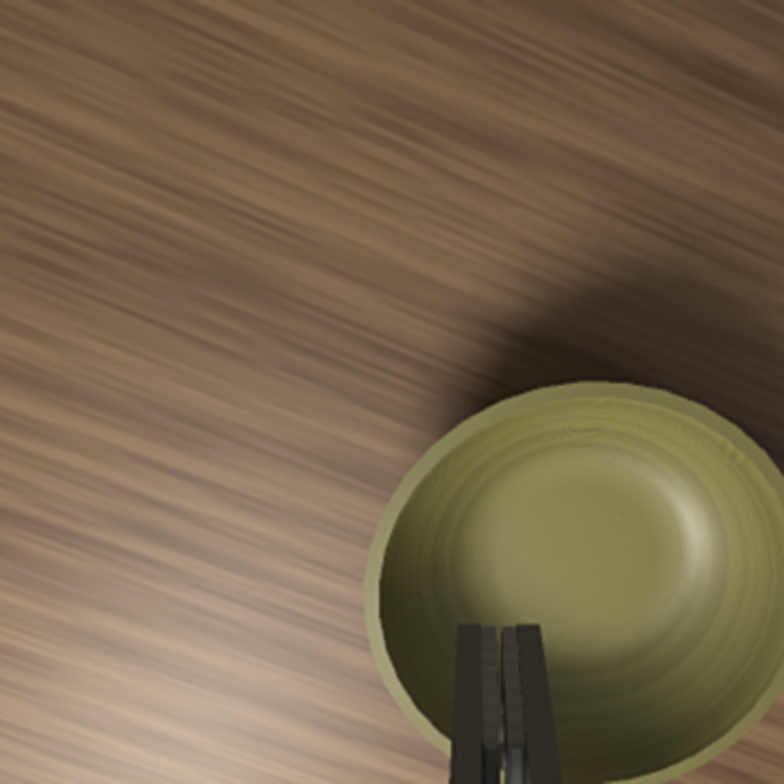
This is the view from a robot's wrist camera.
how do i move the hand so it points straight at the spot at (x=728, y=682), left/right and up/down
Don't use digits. right fifty-three millimetres; down forty-three millimetres
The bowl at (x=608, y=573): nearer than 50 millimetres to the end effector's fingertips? nope
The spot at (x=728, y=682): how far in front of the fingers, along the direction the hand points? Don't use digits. fifty-eight millimetres
